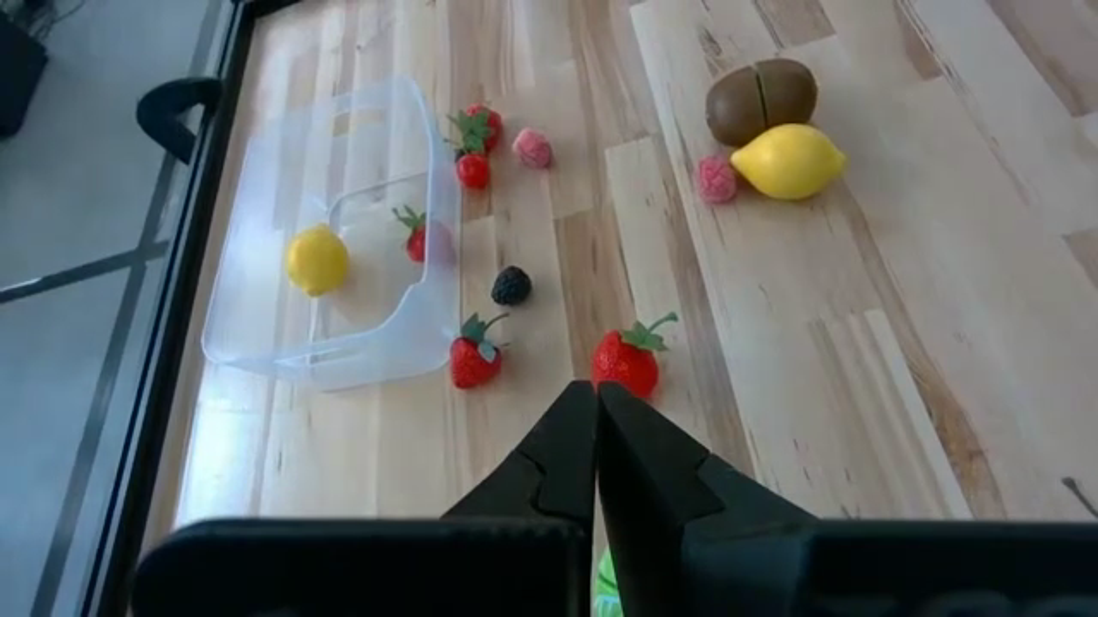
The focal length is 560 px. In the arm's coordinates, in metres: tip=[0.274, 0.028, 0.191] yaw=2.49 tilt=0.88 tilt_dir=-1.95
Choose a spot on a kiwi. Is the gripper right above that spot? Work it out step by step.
Kiwi: pixel (762, 100)
Going straight down, the gripper lands at: (698, 526)
Gap right in the image ≈ 0.070 m
Gap up in the image ≈ 0.230 m
Image right, in the arm's axes = (cos(yaw), sin(yaw)) = (cos(2.49), sin(2.49)) = (-0.795, 0.606)
Image up, in the arm's axes = (-sin(yaw), cos(yaw)) = (-0.606, -0.795)
Move = gap right × image right + gap up × image up = 0.070 × (-0.795, 0.606) + 0.230 × (-0.606, -0.795) = (-0.195, -0.140) m
Goal = tip + move = (0.274, 0.028) + (-0.195, -0.140) = (0.079, -0.112) m
Length of the move = √((-0.195)² + (-0.140)²) = 0.240 m
Lined up (within 0.02 m)? 0.240 ≥ 0.02, so no
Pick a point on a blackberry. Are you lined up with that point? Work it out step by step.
Blackberry: pixel (512, 285)
Going straight down, the gripper lands at: (698, 526)
Gap right in the image ≈ -0.095 m
Gap up in the image ≈ 0.145 m
Image right, in the arm's axes = (cos(yaw), sin(yaw)) = (cos(2.49), sin(2.49)) = (-0.795, 0.606)
Image up, in the arm's axes = (-sin(yaw), cos(yaw)) = (-0.606, -0.795)
Move = gap right × image right + gap up × image up = -0.095 × (-0.795, 0.606) + 0.145 × (-0.606, -0.795) = (-0.012, -0.173) m
Goal = tip + move = (0.274, 0.028) + (-0.012, -0.173) = (0.262, -0.145) m
Length of the move = √((-0.012)² + (-0.173)²) = 0.173 m
Lined up (within 0.02 m)? 0.173 ≥ 0.02, so no
